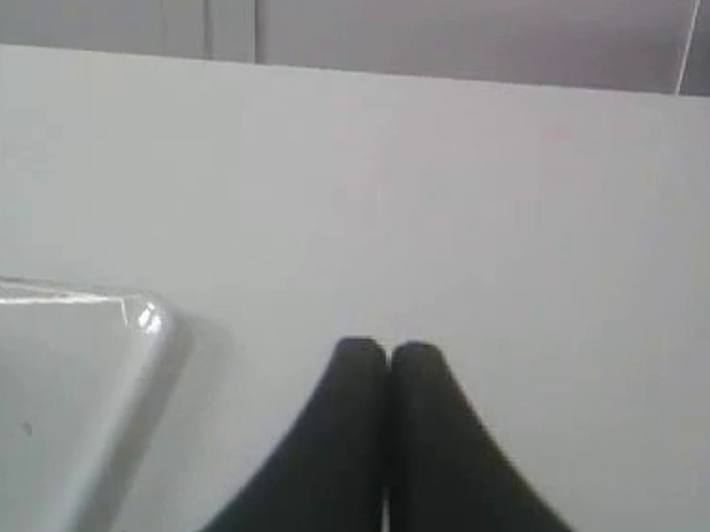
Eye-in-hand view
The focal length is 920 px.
(1) Estimate the distance from the camera to the point at (570, 94). [millimeters] Reply in plain English.
Solution: Along the camera's viewing axis, the point at (570, 94) is 708 millimeters out.
(2) Estimate the distance from the camera to the point at (270, 154). [millimeters] Reply in plain English.
Solution: Looking through the camera, the point at (270, 154) is about 616 millimeters away.
(3) With the point at (10, 375) as zero, what's the depth of the point at (2, 79)? [millimeters] Reply in plain English.
Solution: Subtracting the depth of the point at (10, 375) from that of the point at (2, 79) gives 293 millimeters.
(4) From where the camera stands, is the point at (649, 115) or the point at (182, 446) closer? Reply in plain English.
Solution: From the camera's viewpoint, the closer of the point at (649, 115) and the point at (182, 446) is the point at (182, 446).
(5) How much depth separates the tray seen at (38, 446) from the point at (680, 8)? [millimeters] Reply in plain English.
Solution: The depth gap between the tray seen at (38, 446) and the farther point at (680, 8) is 383 millimeters.
(6) Give me the direct distance from the tray seen at (38, 446) to the point at (270, 154). [millimeters] Reply in plain English.
Solution: The estimated distance from the point at (270, 154) to the tray seen at (38, 446) is 278 millimeters.
